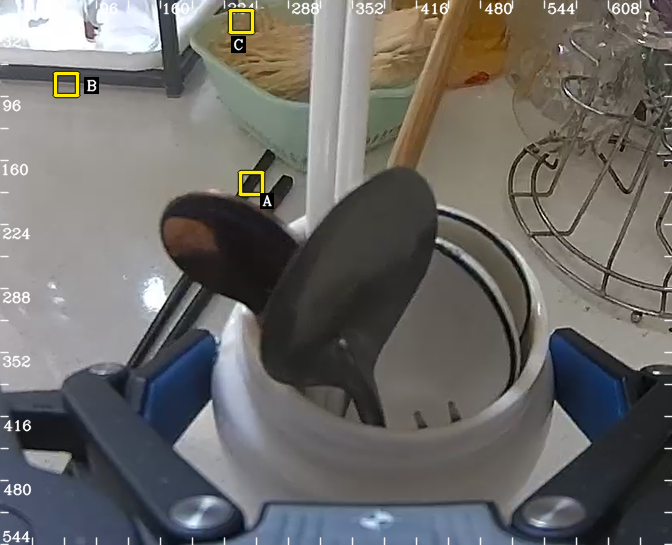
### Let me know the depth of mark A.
From where the picture was taken, mark A is about 34 cm away.

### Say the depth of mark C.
The z-distance from the camera to mark C is 37 cm.

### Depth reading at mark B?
From the lens, mark B is about 42 cm away.

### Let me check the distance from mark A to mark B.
From mark A to mark B it is 20 cm.

